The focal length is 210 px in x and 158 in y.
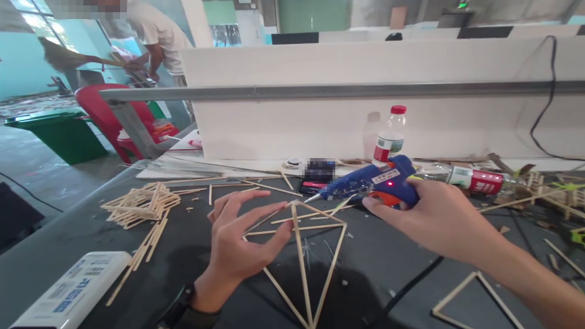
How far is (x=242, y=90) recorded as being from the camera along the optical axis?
51.9 cm

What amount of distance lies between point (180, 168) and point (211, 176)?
0.11 meters

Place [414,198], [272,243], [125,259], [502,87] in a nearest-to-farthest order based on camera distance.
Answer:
[414,198]
[272,243]
[125,259]
[502,87]

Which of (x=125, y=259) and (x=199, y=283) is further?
(x=125, y=259)

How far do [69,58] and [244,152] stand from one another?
186.3 cm

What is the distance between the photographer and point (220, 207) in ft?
0.98

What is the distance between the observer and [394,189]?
0.23 m

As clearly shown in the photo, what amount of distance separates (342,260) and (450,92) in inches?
23.74

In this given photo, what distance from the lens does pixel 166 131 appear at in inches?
65.45

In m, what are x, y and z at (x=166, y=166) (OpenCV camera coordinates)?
(-0.375, 0.004, 0.644)

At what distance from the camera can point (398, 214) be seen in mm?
224

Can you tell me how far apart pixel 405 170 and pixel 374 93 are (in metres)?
0.44

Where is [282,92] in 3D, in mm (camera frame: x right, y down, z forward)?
(-26, -250, 531)

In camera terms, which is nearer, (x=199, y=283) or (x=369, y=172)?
(x=369, y=172)

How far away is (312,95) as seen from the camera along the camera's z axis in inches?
21.91

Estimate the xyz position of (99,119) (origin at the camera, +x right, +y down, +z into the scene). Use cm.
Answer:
(-135.3, -42.2, 148.7)

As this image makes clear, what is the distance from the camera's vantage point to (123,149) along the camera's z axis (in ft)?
5.74

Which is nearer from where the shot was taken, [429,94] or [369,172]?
[369,172]

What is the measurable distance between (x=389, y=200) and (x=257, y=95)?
0.45 meters

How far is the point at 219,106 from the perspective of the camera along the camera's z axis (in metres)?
0.58

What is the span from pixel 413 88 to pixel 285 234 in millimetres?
575

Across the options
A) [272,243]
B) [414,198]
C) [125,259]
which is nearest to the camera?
[414,198]

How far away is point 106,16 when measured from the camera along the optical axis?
6162 millimetres
